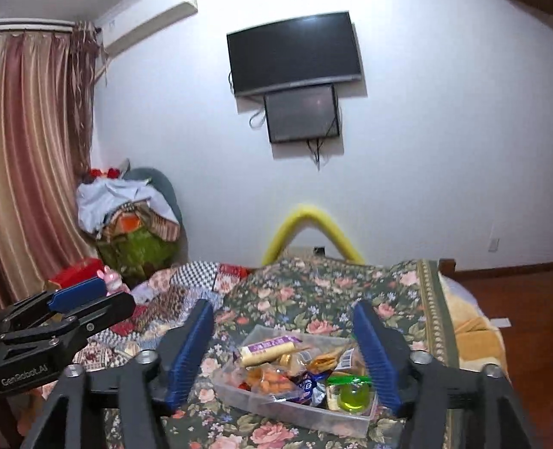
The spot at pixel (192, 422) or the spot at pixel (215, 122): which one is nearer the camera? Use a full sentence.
From the camera's viewpoint, the closer of the spot at pixel (192, 422) and the spot at pixel (215, 122) is the spot at pixel (192, 422).
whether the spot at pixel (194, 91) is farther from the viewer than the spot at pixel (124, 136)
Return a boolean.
false
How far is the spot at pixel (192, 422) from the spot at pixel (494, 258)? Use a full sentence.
Between the spot at pixel (192, 422) and the spot at pixel (494, 258), the distance is 1.87 meters.
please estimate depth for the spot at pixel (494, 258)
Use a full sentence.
From the viewpoint of this photo, the spot at pixel (494, 258) is 1.31 meters away.
